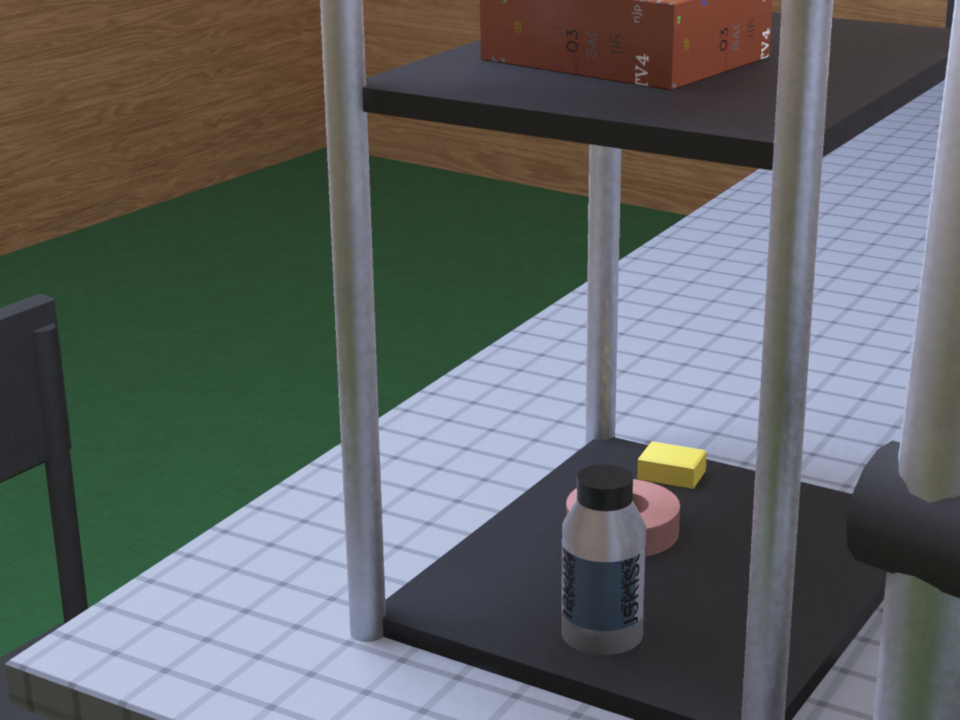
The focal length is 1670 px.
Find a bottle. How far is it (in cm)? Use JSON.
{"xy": [603, 564], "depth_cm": 88.7}
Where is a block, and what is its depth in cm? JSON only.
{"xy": [671, 465], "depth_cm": 108.9}
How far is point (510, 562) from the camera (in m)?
1.005
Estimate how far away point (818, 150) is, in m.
0.711
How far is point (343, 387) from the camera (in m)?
0.890
